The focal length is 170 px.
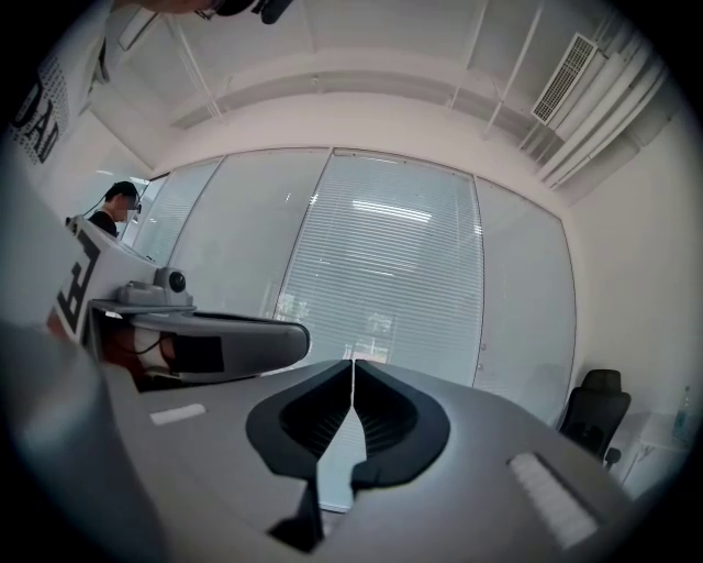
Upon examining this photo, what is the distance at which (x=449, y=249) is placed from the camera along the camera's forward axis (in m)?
0.825

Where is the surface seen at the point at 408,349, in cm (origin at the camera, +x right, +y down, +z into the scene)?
(25.9, 32.9, 72.3)

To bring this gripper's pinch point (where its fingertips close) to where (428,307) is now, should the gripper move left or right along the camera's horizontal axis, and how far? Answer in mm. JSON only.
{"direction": "right", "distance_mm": 379}

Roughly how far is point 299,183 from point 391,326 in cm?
99.7

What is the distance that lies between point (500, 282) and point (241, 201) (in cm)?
169.4

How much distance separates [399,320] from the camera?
2.472ft

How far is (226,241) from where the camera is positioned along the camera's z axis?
2.898ft

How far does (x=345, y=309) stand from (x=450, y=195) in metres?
0.949

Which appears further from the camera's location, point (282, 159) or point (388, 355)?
point (282, 159)

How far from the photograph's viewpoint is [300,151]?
1.012 metres

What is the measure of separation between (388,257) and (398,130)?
108.0cm

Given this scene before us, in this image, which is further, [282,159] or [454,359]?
[282,159]

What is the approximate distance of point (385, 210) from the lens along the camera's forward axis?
2.896 ft

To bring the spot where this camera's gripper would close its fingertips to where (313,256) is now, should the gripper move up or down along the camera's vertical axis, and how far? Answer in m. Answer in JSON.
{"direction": "up", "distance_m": 0.166}

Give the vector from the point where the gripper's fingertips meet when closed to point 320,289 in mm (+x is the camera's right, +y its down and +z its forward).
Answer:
(-151, 0, 690)

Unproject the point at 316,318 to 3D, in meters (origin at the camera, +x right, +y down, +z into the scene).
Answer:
(-0.170, 0.188, 0.766)

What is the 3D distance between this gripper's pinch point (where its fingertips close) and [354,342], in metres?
0.675

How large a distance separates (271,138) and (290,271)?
1213mm

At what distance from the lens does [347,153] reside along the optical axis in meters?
0.988

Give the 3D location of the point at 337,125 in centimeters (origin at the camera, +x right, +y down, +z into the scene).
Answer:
(-11.9, -121.6, 104.4)

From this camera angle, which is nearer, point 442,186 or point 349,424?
point 349,424

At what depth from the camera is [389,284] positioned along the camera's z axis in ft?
2.602

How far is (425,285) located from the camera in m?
0.788

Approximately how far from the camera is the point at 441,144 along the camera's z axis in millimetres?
972

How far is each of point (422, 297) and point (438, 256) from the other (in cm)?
24.1
